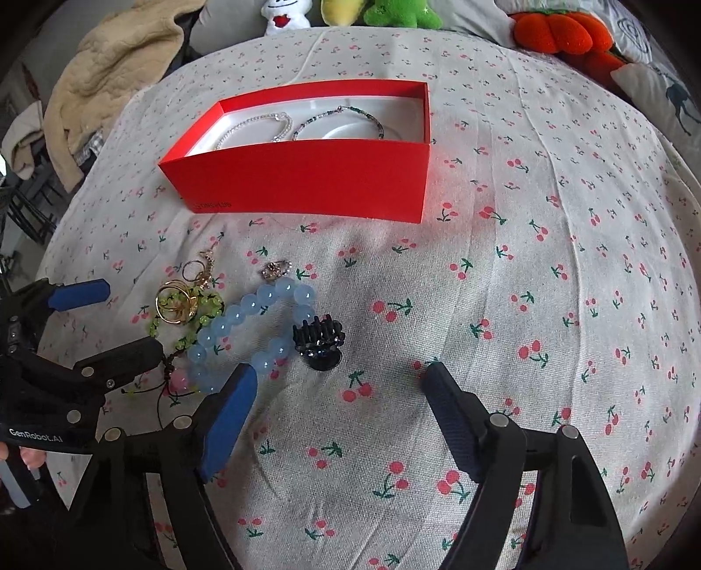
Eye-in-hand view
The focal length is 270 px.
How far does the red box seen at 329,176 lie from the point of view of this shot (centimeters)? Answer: 13.7 centimeters
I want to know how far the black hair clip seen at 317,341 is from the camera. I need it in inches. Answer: 4.8 inches
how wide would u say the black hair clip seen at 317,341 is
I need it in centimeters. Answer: 2.4 centimeters
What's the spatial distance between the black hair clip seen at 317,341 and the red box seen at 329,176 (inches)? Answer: 3.4 inches
